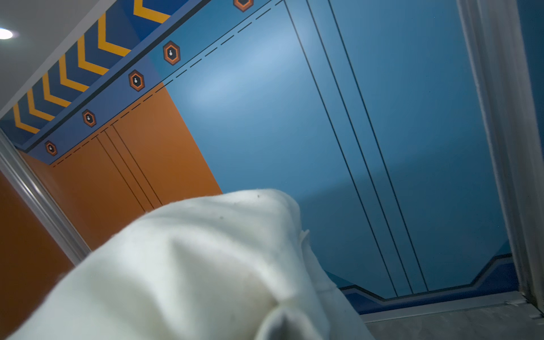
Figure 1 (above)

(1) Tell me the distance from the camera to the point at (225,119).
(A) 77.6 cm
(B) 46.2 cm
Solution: B
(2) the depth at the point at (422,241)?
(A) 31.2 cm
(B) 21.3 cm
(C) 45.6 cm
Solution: C
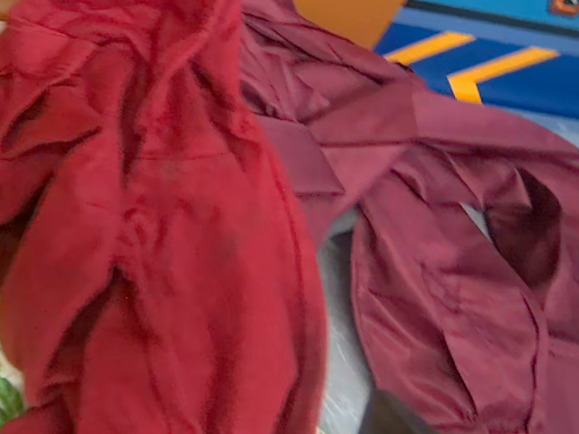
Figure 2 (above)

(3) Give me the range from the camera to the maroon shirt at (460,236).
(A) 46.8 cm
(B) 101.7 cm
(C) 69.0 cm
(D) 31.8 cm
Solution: A
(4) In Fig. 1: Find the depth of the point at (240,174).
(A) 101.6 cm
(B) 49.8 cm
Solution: B
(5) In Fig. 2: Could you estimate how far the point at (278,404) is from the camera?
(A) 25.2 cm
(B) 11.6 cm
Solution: A
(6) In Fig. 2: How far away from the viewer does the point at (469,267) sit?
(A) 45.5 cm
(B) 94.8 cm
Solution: A
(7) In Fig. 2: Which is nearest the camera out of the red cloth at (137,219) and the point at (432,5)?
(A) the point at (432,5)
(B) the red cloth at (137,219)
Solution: B
